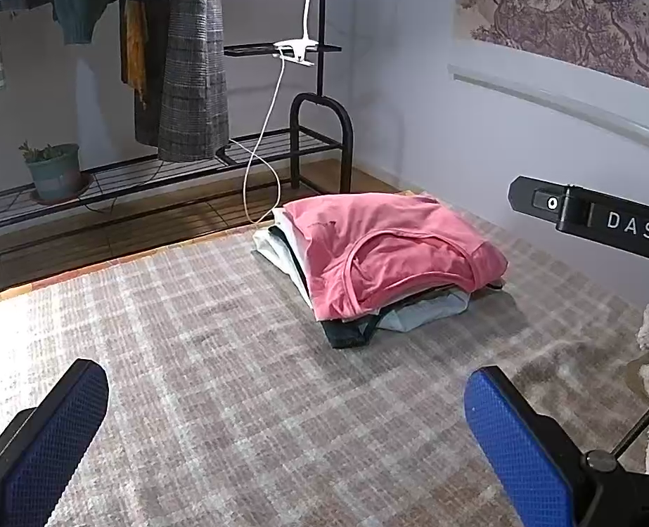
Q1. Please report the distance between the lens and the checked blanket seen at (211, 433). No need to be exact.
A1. Around 36 centimetres.

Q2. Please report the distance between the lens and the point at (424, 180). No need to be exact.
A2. Around 148 centimetres.

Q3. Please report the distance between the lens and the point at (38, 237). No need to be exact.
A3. Around 118 centimetres.

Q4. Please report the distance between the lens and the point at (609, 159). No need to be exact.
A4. Around 89 centimetres.

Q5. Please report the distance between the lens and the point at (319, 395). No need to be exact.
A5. Around 41 centimetres.

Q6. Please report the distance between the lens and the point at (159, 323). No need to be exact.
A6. Around 48 centimetres.

